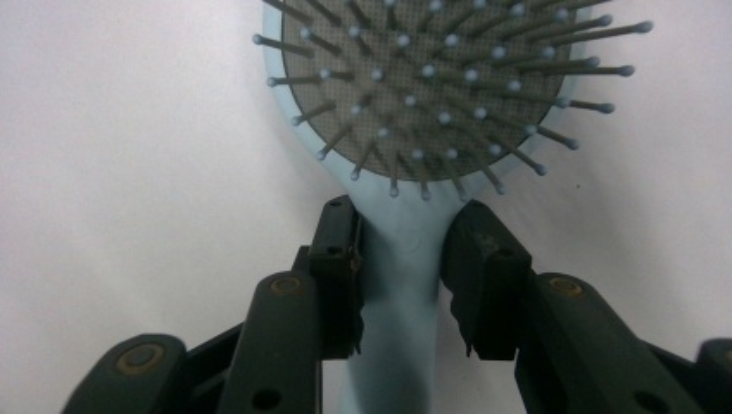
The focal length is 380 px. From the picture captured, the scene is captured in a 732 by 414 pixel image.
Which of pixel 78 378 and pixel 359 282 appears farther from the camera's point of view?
pixel 78 378

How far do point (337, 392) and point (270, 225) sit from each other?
5.1cm

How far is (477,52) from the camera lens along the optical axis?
68mm

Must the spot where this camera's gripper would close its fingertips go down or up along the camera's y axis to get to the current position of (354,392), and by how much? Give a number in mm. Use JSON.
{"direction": "down", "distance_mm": 41}

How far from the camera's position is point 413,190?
7.8cm

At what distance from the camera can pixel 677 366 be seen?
0.198ft

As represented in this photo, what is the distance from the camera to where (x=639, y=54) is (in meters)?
0.10

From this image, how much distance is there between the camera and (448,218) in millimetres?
82

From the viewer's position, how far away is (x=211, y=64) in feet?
0.32

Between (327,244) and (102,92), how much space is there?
0.245 feet

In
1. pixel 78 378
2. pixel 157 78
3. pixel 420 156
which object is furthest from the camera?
pixel 78 378

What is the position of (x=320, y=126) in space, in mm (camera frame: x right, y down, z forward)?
(-9, -16, 75)

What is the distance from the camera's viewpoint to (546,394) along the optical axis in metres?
0.06

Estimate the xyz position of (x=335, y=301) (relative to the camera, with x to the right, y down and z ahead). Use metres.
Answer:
(-0.006, 0.019, 0.074)

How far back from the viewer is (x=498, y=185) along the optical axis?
69 millimetres

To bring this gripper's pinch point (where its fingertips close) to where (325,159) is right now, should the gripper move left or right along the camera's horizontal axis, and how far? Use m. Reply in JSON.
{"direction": "left", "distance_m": 0.017}

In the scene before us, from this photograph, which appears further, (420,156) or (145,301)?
(145,301)

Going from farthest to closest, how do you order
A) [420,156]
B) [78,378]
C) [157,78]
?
[78,378] > [157,78] > [420,156]

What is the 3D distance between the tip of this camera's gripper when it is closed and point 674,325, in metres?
0.10

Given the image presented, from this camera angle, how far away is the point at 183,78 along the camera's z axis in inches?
3.81

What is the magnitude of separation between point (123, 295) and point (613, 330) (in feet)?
0.40

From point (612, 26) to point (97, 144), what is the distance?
0.14m

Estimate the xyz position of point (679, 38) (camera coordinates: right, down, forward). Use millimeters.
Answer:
(83, -45, 99)

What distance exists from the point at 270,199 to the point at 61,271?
0.07m

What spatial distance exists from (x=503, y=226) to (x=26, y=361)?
0.14 m

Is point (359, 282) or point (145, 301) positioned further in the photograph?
point (145, 301)

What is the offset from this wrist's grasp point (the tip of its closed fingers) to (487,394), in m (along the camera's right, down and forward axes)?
(0.032, 0.056, 0.011)
